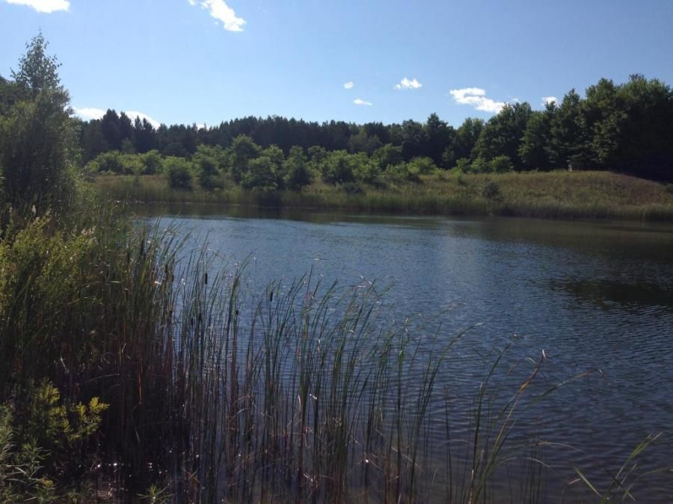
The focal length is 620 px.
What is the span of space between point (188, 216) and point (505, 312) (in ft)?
84.6

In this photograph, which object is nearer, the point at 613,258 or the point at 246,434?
the point at 246,434

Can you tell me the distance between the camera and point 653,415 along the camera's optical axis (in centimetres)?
779

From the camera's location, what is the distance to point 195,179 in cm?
5788

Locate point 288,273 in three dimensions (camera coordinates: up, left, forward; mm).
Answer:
(-540, 1202, 15531)

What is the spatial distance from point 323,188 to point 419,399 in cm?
5489

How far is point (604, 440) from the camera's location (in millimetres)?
6934

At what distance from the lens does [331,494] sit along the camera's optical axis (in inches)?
189

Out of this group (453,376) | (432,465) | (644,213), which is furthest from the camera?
(644,213)

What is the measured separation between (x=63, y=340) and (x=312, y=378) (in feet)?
9.27

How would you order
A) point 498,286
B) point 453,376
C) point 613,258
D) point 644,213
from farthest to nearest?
1. point 644,213
2. point 613,258
3. point 498,286
4. point 453,376

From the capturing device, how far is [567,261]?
2339 cm

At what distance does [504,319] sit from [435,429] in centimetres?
652

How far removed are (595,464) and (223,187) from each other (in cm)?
5416

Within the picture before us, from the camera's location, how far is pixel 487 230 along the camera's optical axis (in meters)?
37.0

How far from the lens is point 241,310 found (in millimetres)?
10727

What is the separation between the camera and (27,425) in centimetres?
419

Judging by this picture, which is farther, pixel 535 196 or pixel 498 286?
pixel 535 196

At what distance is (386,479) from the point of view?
4.81 metres

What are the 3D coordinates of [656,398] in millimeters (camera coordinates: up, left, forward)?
(-1985, -4330, 8445)

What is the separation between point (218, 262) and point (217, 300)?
6.35 m

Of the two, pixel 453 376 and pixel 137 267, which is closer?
pixel 137 267

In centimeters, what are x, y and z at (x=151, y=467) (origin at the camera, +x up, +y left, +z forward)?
(-175, 150, 506)
